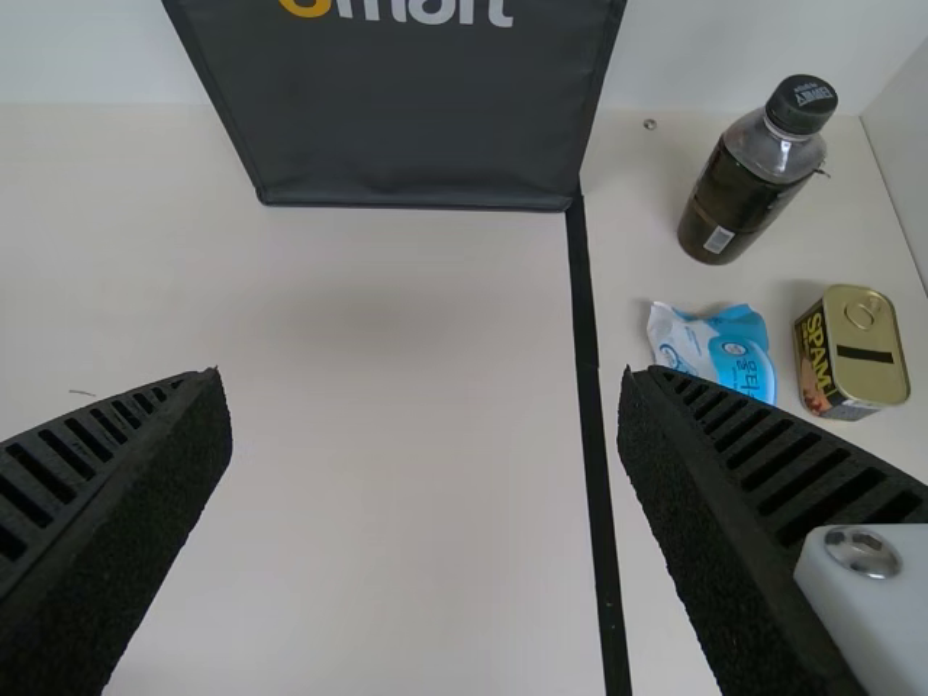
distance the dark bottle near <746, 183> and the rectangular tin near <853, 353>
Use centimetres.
15.3 centimetres.
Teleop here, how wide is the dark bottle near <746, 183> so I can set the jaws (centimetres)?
7.2 centimetres.
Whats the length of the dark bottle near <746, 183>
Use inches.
6.6 inches.
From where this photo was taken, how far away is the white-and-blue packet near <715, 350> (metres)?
0.411 metres.
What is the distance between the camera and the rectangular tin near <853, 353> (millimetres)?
428 millimetres.
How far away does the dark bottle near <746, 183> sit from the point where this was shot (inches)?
16.5 inches.
